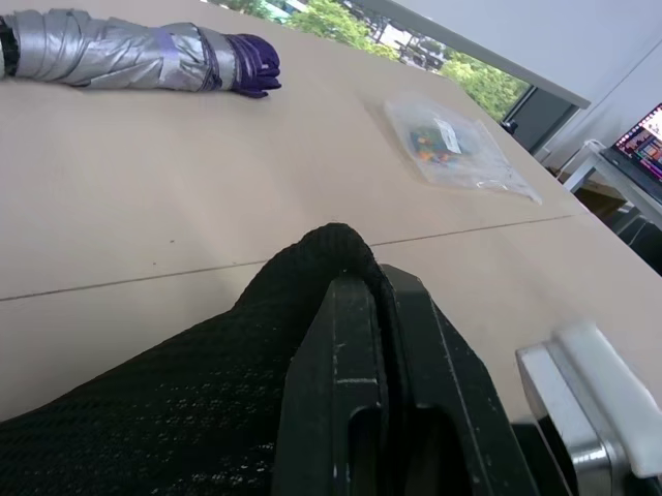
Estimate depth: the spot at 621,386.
4.2 in or so.
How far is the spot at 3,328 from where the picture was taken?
Roughly 5.8 in from the viewpoint.
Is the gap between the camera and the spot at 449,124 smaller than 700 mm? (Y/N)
Y.
